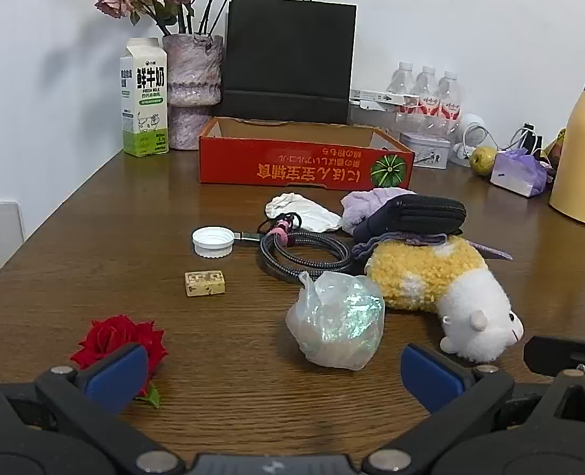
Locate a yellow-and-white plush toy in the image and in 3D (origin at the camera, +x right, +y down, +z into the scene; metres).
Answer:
[447, 289], at (0.117, 0.039, 0.284)

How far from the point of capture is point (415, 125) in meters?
0.875

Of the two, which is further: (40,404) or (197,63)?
(197,63)

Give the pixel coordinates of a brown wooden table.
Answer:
(222, 398)

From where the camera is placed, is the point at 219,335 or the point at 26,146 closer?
the point at 219,335

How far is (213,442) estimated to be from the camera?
0.188 meters

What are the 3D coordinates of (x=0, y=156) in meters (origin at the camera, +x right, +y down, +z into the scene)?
(-0.751, -0.215, 0.810)

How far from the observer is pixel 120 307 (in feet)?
0.943

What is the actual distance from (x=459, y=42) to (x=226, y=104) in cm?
60.0

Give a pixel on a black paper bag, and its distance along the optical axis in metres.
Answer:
(290, 58), 0.728 metres

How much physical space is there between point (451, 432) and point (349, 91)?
776 mm

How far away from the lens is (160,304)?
0.298m

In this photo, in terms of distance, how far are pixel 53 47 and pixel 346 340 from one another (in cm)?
92.6

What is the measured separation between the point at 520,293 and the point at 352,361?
0.776ft

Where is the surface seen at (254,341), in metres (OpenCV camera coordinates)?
(-0.026, 0.072, 0.269)

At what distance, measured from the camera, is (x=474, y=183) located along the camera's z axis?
2.464 feet

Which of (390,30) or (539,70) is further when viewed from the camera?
(539,70)

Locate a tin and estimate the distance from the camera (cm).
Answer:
(428, 148), 81.3 cm

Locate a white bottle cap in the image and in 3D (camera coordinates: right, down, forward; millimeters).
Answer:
(213,242), at (-74, 4, 369)

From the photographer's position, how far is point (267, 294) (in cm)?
32.5

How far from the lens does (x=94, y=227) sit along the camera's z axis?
0.415 metres

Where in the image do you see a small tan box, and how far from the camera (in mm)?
(205,282), 312 mm

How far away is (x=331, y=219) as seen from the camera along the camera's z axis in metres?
0.458
